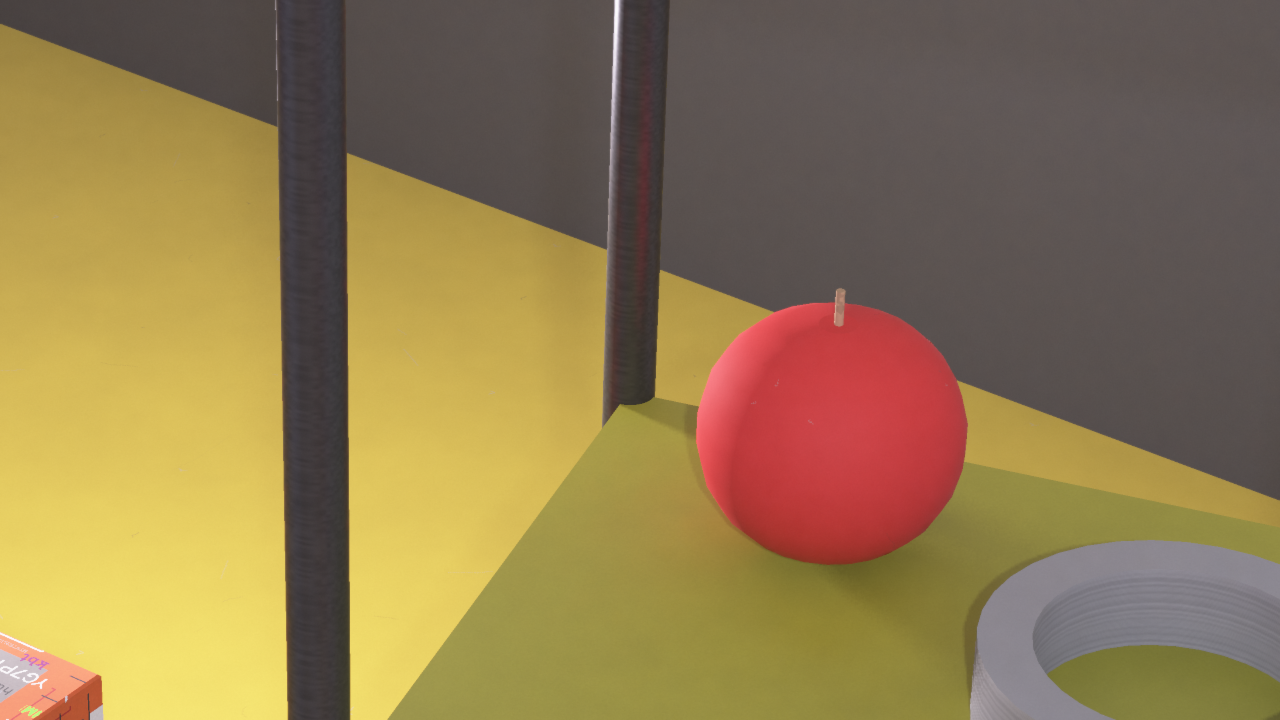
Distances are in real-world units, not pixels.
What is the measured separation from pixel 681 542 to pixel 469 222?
0.820 metres

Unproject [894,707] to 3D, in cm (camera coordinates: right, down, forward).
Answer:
(6.6, 9.0, 101.5)

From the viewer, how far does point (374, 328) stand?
1.794 meters

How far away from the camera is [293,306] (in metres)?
0.891

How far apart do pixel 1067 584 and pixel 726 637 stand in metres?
0.092

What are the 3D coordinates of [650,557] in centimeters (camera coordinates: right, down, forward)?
(0.3, 5.4, 107.4)

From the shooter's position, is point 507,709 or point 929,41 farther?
point 929,41

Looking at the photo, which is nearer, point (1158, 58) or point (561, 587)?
point (561, 587)

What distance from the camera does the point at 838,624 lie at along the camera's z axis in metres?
1.048

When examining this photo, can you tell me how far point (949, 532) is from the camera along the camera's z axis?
1090 millimetres

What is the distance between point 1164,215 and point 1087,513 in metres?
0.581

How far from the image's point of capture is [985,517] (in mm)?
1098

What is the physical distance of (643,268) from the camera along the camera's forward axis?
1.124 meters

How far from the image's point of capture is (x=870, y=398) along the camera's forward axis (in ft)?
3.396

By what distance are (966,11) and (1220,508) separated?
24.0cm

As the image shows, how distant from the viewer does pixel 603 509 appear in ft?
3.593

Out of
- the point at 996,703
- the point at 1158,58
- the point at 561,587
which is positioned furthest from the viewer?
the point at 1158,58

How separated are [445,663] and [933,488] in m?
0.139

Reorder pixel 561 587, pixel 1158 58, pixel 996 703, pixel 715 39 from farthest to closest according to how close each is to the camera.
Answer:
pixel 715 39, pixel 1158 58, pixel 561 587, pixel 996 703

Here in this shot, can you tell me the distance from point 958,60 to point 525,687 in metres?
0.733

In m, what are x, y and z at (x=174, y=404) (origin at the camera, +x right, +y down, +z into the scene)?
(-0.206, 0.020, 1.729)

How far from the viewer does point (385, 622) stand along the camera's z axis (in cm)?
158.4

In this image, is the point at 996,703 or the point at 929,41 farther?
the point at 929,41
